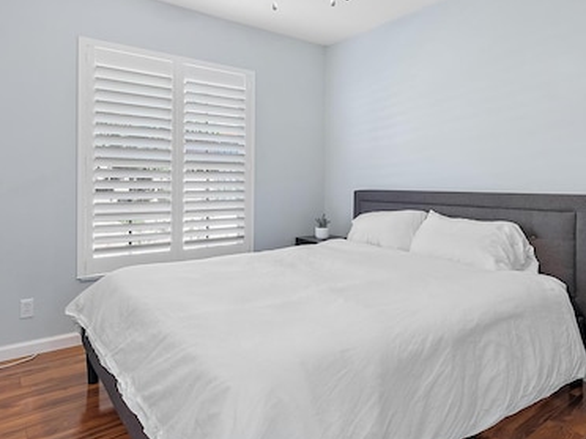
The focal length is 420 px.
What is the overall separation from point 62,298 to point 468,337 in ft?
8.81

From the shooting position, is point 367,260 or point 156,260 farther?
point 156,260

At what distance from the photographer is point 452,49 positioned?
10.8ft

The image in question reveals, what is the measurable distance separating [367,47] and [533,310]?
2.83 m

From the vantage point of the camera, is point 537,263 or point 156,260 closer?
point 537,263

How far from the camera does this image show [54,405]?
2306 millimetres

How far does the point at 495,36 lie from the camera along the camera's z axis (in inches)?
120

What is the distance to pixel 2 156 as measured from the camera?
270cm

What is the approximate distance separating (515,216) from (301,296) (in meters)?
1.77

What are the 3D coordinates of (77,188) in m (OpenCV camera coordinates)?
(-1.58, -0.24, 3.00)

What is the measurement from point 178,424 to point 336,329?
1.97 feet

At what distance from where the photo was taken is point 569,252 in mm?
2653

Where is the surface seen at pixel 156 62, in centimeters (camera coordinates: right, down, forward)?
(-111, -129, 329)

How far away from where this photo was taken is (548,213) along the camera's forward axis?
2.74 m

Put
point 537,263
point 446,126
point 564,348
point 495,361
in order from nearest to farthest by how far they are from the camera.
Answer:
point 495,361
point 564,348
point 537,263
point 446,126

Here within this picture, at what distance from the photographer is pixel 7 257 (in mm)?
2776

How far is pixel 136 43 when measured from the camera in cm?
318

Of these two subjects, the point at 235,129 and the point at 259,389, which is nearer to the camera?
the point at 259,389

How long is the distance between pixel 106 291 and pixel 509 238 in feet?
7.94

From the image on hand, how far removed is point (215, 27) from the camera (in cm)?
361

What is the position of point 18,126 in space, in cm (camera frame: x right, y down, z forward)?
(-188, -64, 274)

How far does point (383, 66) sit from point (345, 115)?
627mm

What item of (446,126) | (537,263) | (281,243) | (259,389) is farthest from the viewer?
(281,243)
